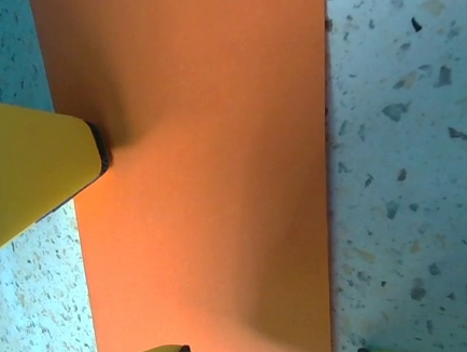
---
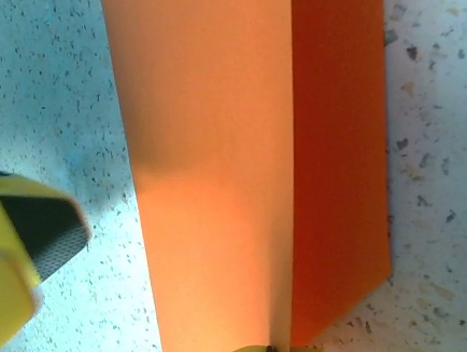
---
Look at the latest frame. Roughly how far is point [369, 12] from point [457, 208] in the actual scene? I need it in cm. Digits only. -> 3.9
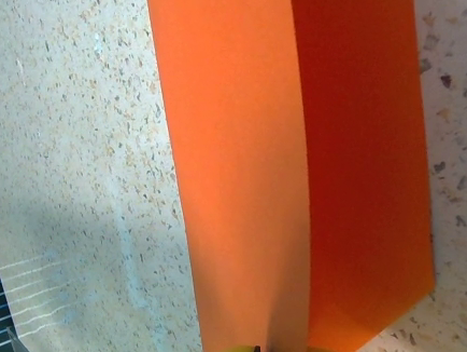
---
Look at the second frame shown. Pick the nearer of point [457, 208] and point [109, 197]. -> point [457, 208]
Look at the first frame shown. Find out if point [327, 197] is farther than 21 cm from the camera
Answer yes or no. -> no
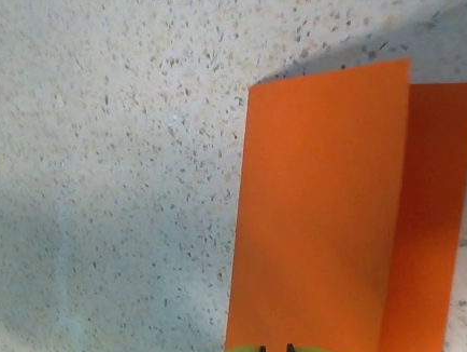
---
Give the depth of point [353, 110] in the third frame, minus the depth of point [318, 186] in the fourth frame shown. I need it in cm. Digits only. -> -8.6
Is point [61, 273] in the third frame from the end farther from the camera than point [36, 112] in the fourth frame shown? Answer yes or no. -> no
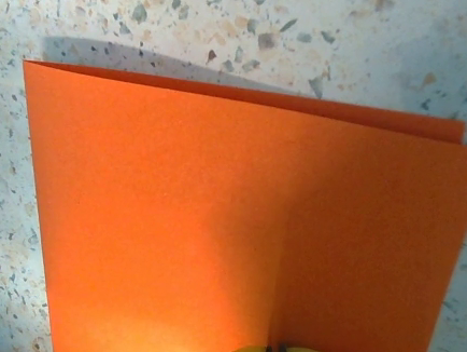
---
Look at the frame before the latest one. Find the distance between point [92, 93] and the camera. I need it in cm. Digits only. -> 27.4
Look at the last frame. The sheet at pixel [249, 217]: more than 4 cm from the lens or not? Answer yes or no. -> yes
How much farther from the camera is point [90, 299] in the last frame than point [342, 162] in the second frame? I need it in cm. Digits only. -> 3.7
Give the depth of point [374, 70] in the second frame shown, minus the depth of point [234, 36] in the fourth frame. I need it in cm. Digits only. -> -11.6
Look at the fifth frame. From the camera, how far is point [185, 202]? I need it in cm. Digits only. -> 9.1
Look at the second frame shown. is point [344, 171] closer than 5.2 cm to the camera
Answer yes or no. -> no
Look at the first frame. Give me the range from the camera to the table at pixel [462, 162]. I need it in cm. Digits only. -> 6.9
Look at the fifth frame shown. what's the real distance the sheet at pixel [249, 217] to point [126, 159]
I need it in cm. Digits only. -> 3.1
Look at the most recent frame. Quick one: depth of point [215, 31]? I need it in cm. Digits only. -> 8.3
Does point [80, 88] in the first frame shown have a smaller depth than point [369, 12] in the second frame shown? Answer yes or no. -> no
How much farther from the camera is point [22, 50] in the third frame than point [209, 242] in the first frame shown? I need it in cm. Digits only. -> 16.3
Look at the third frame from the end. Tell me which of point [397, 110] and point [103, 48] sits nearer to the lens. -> point [397, 110]
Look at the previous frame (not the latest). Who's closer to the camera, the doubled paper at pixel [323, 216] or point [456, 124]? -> point [456, 124]
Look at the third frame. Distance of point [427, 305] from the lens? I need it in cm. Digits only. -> 8.9
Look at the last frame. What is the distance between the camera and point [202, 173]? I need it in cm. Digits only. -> 8.8
